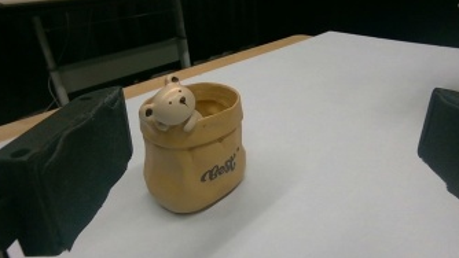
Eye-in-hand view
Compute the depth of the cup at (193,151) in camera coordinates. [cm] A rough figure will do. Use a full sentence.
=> In camera coordinates, the cup at (193,151) has a depth of 21 cm.
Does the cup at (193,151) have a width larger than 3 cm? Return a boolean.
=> True
